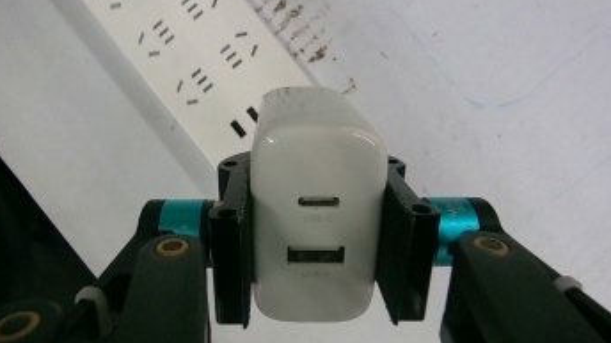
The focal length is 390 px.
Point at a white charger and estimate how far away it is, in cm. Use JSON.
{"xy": [318, 159], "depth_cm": 8.5}
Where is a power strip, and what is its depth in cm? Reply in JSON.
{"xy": [206, 54], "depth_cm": 25.8}
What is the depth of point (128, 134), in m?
0.29
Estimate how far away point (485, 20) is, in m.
0.27
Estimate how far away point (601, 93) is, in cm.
27.1
